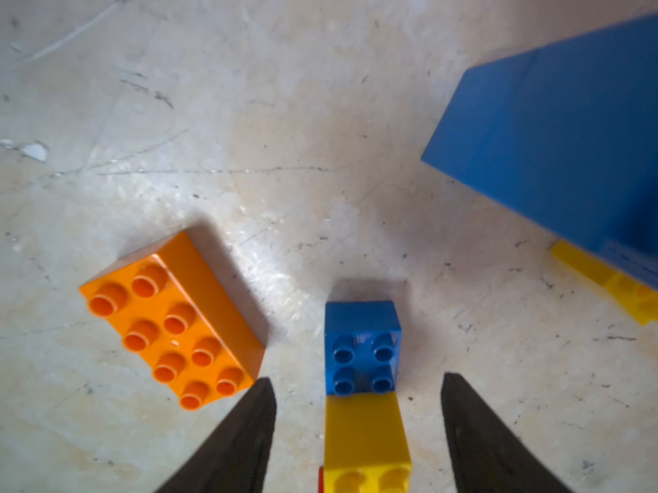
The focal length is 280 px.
The joined small blue brick near x=362, y=345 closer than 0.049 m to the fingertips?
a) No
b) Yes
b)
